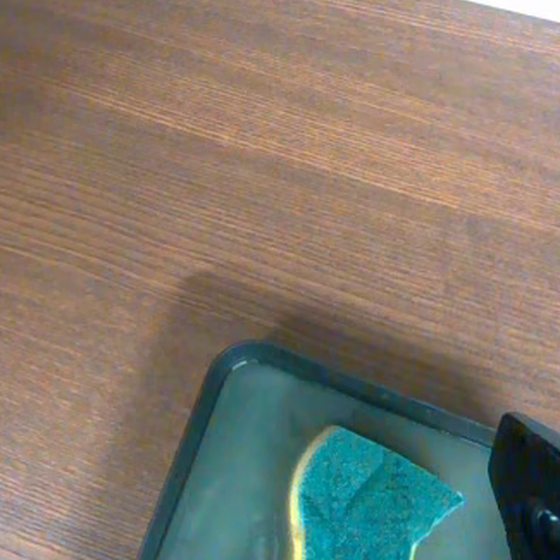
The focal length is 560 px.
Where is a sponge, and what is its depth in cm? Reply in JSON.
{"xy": [369, 502], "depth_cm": 26.6}
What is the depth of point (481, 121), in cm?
34.4
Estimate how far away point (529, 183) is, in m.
0.332
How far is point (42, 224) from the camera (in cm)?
33.8
